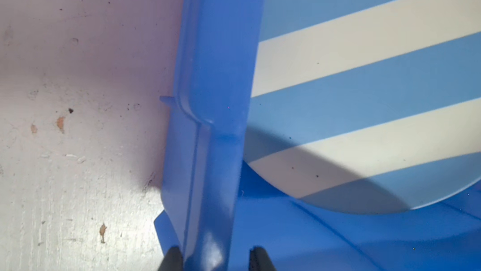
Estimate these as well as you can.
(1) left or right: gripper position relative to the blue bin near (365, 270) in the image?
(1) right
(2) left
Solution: (2)
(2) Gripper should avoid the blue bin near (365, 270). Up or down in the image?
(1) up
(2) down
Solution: (1)
